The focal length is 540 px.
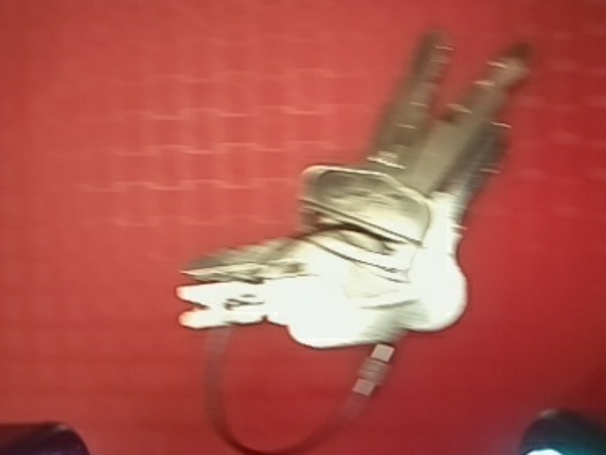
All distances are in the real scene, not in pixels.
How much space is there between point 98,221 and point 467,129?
9.6 cm

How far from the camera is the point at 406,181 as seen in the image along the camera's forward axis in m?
0.132

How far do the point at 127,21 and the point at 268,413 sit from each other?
0.107 metres

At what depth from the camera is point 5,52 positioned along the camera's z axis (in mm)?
142

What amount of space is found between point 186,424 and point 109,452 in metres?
0.023

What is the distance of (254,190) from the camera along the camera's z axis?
5.35 inches

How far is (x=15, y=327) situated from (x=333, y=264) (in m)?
0.087

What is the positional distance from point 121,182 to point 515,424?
0.116 m

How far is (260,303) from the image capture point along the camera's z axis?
0.133 meters

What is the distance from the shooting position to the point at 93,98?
140 millimetres

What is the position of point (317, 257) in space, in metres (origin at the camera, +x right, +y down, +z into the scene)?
(0.004, 0.007, 0.132)

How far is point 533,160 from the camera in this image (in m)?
0.130

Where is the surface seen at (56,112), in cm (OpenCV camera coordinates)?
(-6.5, -3.0, 14.0)

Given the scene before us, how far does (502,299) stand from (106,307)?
100mm

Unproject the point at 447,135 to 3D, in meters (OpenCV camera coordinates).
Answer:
(0.035, -0.022, 0.132)

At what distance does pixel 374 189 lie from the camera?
0.433 ft

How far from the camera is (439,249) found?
5.12 inches

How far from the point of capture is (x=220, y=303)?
13.5cm
